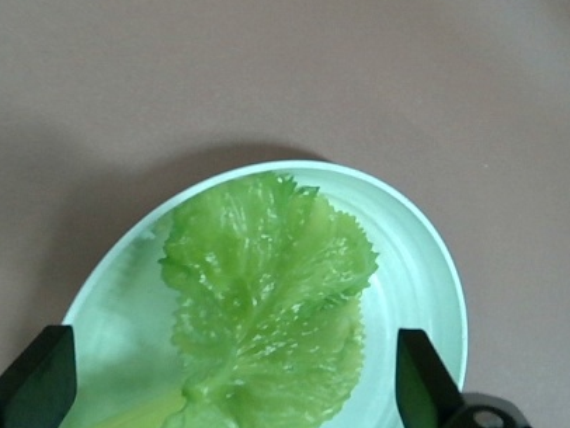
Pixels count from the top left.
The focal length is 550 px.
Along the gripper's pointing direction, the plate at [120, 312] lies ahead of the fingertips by 5 cm.
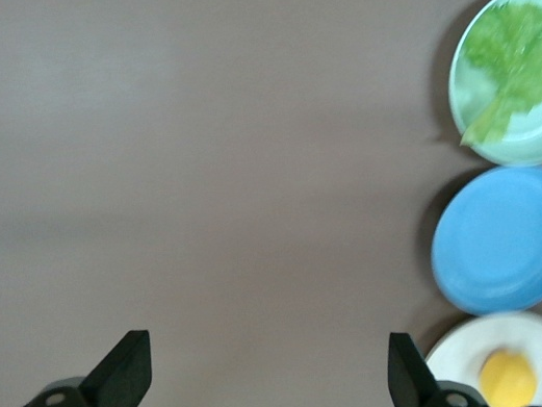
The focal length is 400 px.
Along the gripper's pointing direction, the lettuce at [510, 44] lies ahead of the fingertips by 30 cm.
